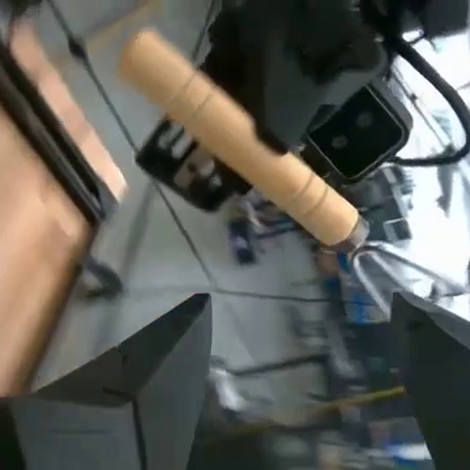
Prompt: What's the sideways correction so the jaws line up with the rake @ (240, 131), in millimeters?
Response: 18 mm left

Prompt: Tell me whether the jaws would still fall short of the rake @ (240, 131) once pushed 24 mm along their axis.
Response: yes

